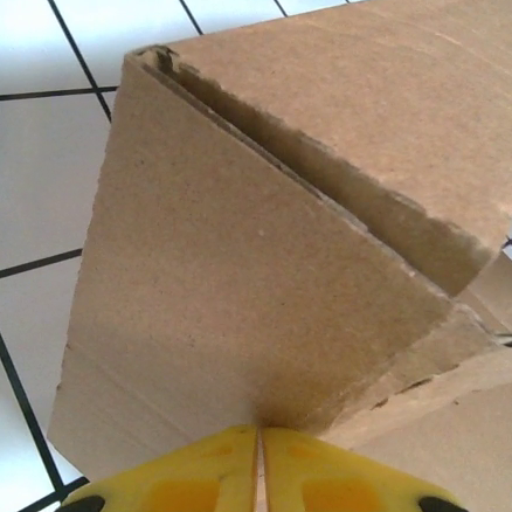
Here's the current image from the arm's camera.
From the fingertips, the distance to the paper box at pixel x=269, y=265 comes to 4.3 cm.
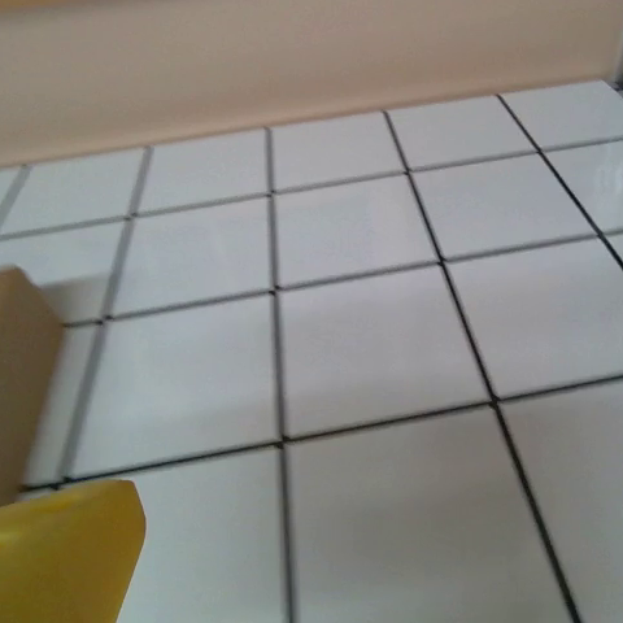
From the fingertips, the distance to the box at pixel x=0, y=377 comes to 22.3 cm.
